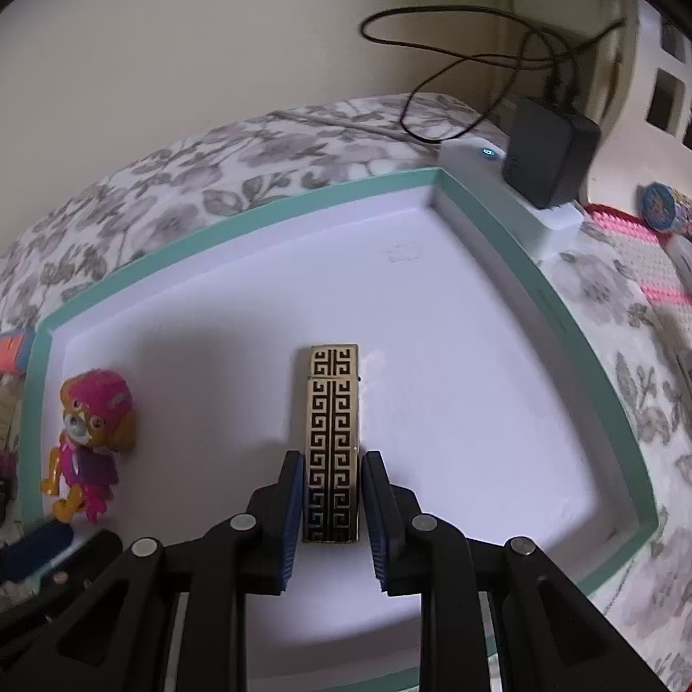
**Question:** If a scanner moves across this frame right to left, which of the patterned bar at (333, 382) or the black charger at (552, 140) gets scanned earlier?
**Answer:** the black charger

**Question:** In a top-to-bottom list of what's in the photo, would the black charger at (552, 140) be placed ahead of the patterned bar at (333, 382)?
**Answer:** yes

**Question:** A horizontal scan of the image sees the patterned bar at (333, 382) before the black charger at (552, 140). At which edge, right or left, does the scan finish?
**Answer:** right

